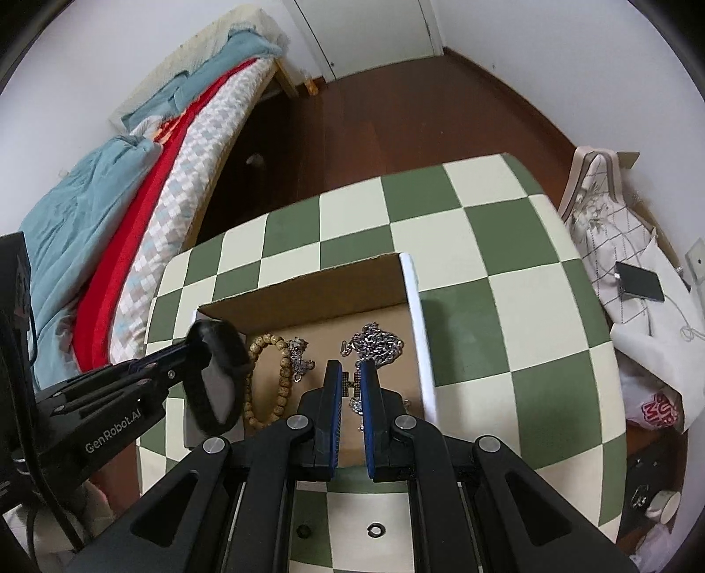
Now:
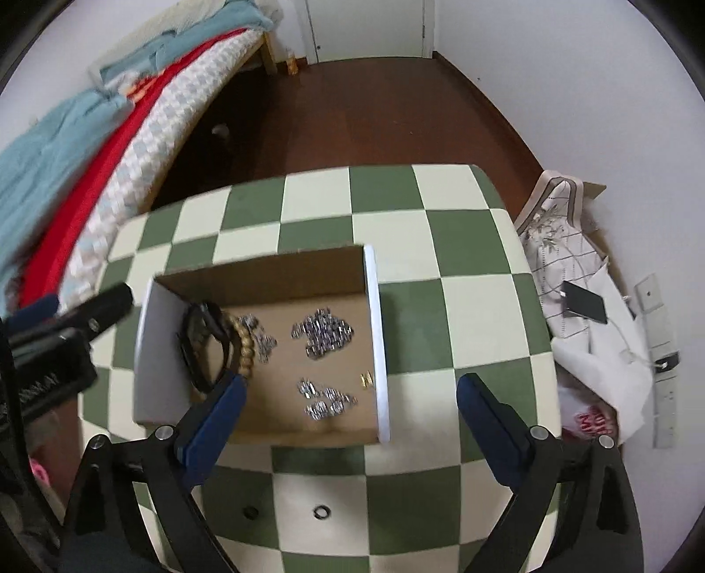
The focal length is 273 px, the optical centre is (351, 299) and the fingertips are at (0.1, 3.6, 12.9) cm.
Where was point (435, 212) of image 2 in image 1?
[473, 209]
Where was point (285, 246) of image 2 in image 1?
[326, 264]
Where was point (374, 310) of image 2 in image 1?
[415, 317]
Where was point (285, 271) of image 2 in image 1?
[327, 289]
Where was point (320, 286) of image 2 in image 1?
[363, 300]
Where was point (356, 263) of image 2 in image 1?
[396, 272]
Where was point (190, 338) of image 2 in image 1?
[240, 364]
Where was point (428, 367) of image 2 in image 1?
[483, 373]
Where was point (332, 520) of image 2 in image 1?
[387, 537]
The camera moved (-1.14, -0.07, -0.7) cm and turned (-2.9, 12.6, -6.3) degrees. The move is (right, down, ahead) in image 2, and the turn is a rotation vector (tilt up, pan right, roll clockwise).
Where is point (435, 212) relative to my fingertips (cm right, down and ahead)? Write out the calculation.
In image 1: (473, 209)
Lens distortion: too large to triangulate
Estimated depth ≈ 26.1 cm
Right of the camera ≈ 8.7 cm
Down from the camera ≈ -9.0 cm
From the fingertips = (right, down, depth) − fingertips = (8.7, -9.0, 26.1) − (0.1, 3.6, 12.9) = (8.6, -12.6, 13.2) cm
Between the fingers? no
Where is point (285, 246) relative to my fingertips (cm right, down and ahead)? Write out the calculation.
In image 1: (326, 264)
Lens distortion: too large to triangulate
Estimated depth ≈ 26.0 cm
Right of the camera ≈ -6.5 cm
Down from the camera ≈ -5.3 cm
From the fingertips = (right, down, depth) − fingertips = (-6.5, -5.3, 26.0) − (0.1, 3.6, 12.9) = (-6.6, -8.9, 13.1) cm
Between the fingers? no
